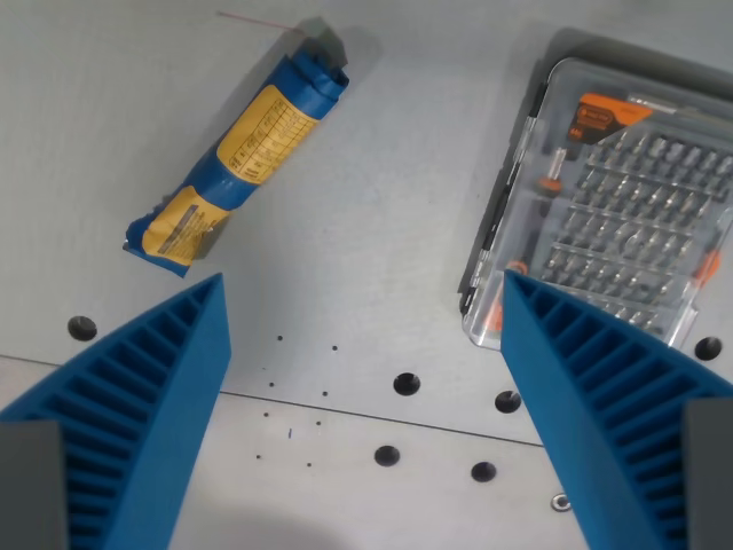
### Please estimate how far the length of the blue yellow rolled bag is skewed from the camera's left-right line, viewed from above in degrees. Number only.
48

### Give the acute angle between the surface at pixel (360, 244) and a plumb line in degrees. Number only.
90

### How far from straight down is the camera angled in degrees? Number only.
26

